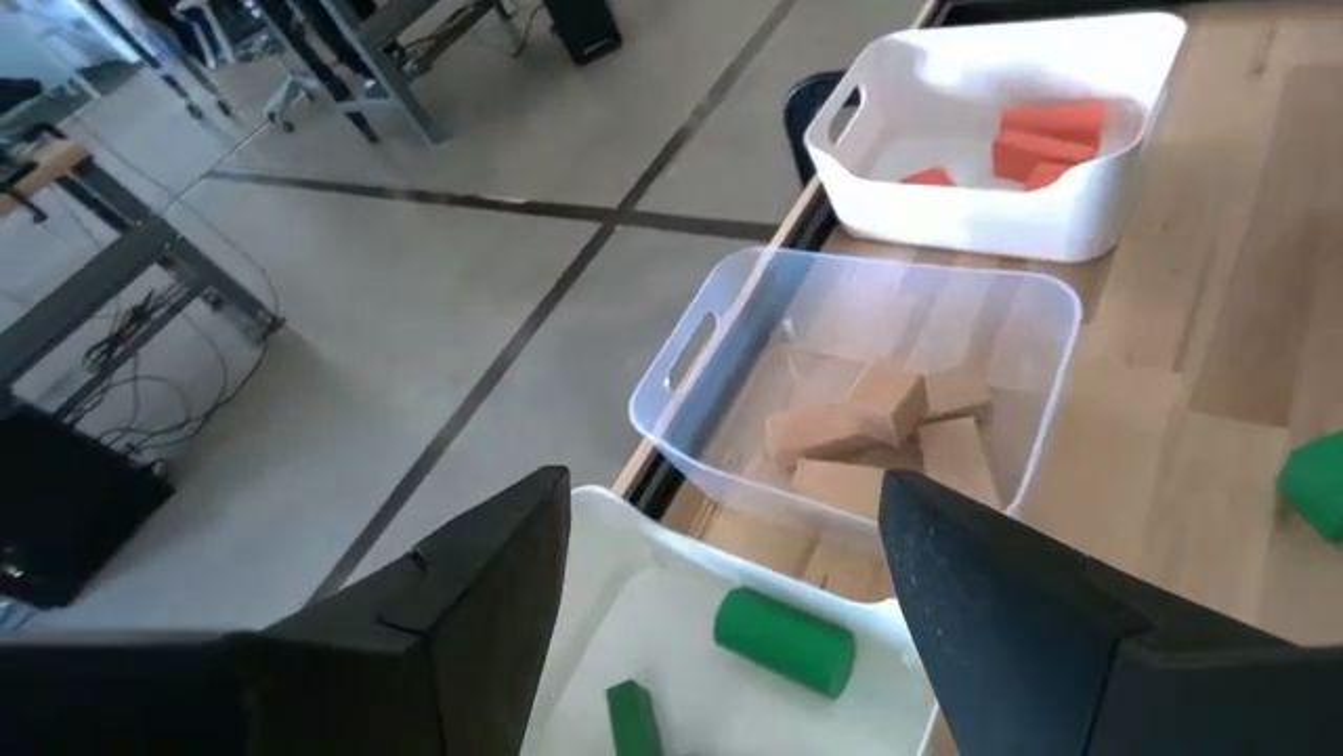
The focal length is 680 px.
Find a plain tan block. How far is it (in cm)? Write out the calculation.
Pixel: (888, 391)
Opposite edges: (865, 370), (919, 424)
Apparent size = sqrt((919 - 865)**2 + (424 - 370)**2) = 76 px
True size ~ 4.0 cm
Distance from the camera = focal length * true size / apparent size = 680 * 4.0 / 76 = 35.8 cm
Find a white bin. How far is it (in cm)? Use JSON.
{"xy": [934, 76], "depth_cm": 50.6}
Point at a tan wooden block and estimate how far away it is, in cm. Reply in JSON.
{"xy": [949, 439], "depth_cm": 35.6}
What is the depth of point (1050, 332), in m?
0.392
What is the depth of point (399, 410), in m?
2.138
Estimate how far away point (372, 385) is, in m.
2.283
